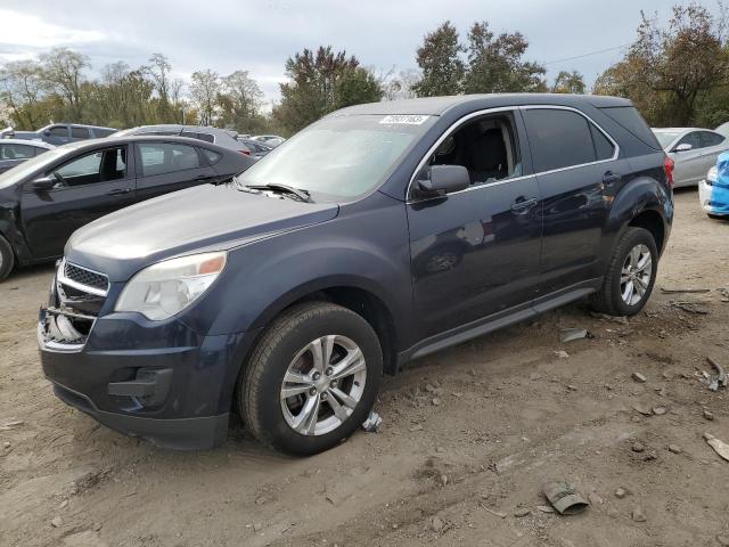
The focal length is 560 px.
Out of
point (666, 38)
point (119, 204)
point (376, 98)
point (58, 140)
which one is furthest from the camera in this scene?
point (376, 98)

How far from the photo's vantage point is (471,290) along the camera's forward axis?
348cm

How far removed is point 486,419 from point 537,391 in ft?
1.75

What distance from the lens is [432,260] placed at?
3.24m

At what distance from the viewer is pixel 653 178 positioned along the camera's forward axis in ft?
15.4

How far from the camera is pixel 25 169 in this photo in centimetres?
664

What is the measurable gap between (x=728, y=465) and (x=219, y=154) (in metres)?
6.58

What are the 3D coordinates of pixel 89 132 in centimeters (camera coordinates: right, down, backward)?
(-924, -473, -1884)

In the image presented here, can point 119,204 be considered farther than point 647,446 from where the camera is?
Yes

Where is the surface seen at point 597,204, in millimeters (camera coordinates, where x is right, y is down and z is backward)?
(1752, -518, -4219)

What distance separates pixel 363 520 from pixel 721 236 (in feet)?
25.4

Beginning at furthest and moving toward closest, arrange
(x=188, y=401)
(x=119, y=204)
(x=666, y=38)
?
(x=666, y=38) → (x=119, y=204) → (x=188, y=401)

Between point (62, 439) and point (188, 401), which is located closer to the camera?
point (188, 401)

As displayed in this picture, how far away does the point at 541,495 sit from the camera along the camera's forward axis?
2.64 metres

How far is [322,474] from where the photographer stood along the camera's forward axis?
2.84m

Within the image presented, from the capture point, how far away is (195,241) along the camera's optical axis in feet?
8.80

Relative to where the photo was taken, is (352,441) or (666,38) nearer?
(352,441)

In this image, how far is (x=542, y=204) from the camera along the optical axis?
3809mm

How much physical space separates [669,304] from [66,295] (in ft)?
16.2

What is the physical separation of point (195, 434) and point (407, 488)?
3.43 feet

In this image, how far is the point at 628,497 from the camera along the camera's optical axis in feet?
8.57

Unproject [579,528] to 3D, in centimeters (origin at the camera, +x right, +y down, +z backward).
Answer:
(93, 110, -243)

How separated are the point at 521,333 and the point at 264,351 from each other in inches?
102
